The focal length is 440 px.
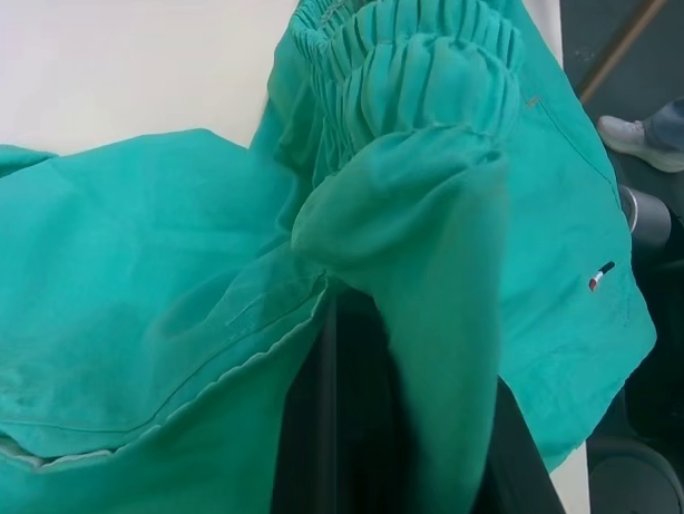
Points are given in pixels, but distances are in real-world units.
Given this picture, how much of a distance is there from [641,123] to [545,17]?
1.17m

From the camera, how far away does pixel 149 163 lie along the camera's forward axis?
211 millimetres

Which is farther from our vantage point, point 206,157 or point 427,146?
point 206,157

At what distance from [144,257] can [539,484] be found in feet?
0.57

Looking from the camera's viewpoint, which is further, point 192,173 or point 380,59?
point 192,173

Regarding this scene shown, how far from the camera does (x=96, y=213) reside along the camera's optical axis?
19.4 centimetres

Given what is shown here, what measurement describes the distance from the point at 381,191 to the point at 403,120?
0.01m

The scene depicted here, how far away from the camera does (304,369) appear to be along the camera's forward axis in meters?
0.07

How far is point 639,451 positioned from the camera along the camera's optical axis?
29.5 cm

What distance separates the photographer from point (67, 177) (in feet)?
0.65

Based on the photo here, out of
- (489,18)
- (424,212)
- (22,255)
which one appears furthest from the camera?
(22,255)

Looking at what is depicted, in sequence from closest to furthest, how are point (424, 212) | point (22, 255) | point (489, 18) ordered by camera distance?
point (424, 212) < point (489, 18) < point (22, 255)

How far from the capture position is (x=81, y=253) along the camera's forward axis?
0.18 metres

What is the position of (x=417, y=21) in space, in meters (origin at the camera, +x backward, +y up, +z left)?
(-0.081, 0.044, -0.014)

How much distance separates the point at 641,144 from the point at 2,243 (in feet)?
4.79

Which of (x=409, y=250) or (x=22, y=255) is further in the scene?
(x=22, y=255)

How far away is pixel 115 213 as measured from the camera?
196 millimetres

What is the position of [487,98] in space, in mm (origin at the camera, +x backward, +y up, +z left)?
(-75, 27, -25)

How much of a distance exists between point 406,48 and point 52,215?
176mm

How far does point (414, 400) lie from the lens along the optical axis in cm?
6.1

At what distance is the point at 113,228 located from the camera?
192 mm

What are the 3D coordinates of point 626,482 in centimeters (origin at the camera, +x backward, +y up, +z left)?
(-28.7, -15.0, -19.0)

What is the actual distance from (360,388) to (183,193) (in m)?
0.17
